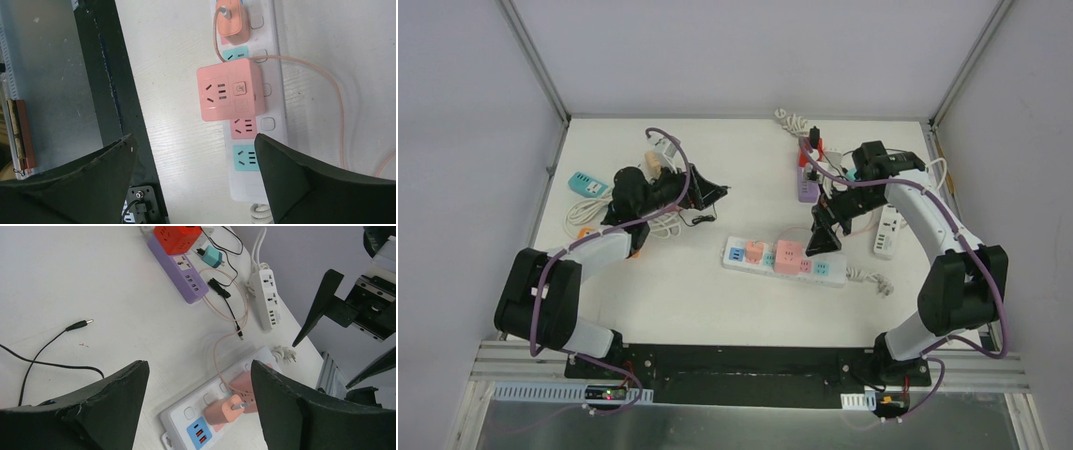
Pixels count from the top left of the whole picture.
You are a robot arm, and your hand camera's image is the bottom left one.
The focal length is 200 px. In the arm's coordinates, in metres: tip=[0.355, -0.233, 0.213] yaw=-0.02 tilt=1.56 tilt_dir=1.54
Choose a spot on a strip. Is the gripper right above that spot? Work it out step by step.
Strip: pixel (187, 415)
Where the gripper would land: (142, 429)
Error right in the picture: about 0.055 m
Error up in the picture: about 0.019 m
Picture right, in the arm's axes = (cos(yaw), sin(yaw)) = (cos(-0.02), sin(-0.02)) = (1.000, -0.020)
Picture up, in the arm's axes = (-sin(yaw), cos(yaw)) = (0.020, 1.000)
Move = error right * picture right + error up * picture up = 0.055 * (1.000, -0.020) + 0.019 * (0.020, 1.000) = (0.055, 0.018) m
Target = tip + move = (0.355, -0.233) + (0.055, 0.018) = (0.410, -0.215) m
Distance to move = sqrt(0.055^2 + 0.018^2) = 0.058 m
Lined up (within 0.02 m)? 0.058 >= 0.02, so no
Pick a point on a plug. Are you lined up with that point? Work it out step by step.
Plug: pixel (226, 409)
Where the gripper would land: (142, 429)
Error right in the picture: about 0.100 m
Error up in the picture: about 0.022 m
Picture right, in the arm's axes = (cos(yaw), sin(yaw)) = (cos(-0.02), sin(-0.02)) = (1.000, -0.020)
Picture up, in the arm's axes = (-sin(yaw), cos(yaw)) = (0.020, 1.000)
Move = error right * picture right + error up * picture up = 0.100 * (1.000, -0.020) + 0.022 * (0.020, 1.000) = (0.100, 0.020) m
Target = tip + move = (0.355, -0.233) + (0.100, 0.020) = (0.455, -0.213) m
Distance to move = sqrt(0.100^2 + 0.020^2) = 0.102 m
Lined up (within 0.02 m)? 0.102 >= 0.02, so no
